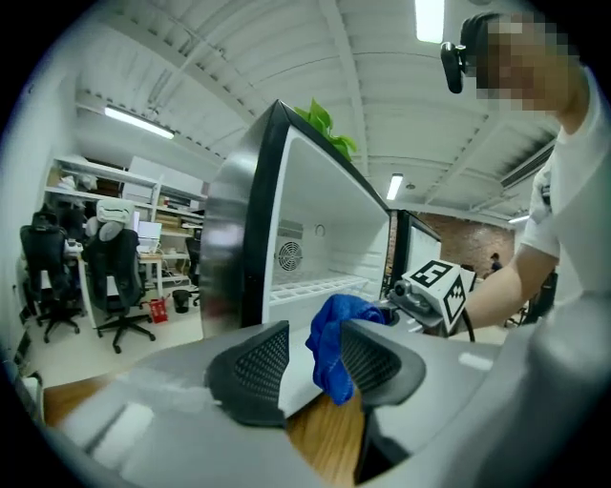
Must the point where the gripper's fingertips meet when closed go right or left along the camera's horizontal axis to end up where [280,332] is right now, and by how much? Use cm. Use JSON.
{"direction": "left", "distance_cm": 3.0}

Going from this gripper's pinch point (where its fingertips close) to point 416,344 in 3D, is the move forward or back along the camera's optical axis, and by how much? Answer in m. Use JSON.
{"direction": "back", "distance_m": 0.059}

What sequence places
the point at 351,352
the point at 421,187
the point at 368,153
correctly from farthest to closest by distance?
the point at 421,187, the point at 368,153, the point at 351,352

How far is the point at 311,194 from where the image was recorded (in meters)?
0.29

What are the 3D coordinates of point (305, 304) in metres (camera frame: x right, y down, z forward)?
(-0.019, 0.194, 0.473)

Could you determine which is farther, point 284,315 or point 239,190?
point 284,315

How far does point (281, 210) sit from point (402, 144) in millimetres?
2599

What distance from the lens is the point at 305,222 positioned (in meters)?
0.44

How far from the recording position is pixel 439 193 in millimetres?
2500

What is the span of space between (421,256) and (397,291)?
0.39 meters

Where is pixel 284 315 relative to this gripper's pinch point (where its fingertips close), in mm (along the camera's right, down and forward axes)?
(-86, 152, 304)

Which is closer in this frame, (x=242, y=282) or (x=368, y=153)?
(x=242, y=282)

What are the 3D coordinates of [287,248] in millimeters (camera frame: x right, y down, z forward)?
(-61, 1, 388)

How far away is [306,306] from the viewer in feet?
1.57

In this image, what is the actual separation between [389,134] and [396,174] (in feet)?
2.30

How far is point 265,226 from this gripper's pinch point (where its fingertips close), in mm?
85

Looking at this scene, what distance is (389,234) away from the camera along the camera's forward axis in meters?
0.39

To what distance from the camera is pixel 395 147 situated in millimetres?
1885

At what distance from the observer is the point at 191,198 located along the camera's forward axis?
2517 millimetres

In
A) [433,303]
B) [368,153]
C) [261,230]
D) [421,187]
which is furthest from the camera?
[421,187]

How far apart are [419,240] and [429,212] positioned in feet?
13.04

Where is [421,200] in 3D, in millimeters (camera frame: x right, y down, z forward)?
(2955, -1268, 3187)

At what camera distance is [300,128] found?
12.9 centimetres

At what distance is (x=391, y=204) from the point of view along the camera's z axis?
361.5 cm

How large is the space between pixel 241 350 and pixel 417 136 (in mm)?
2733

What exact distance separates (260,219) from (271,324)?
0.274 feet
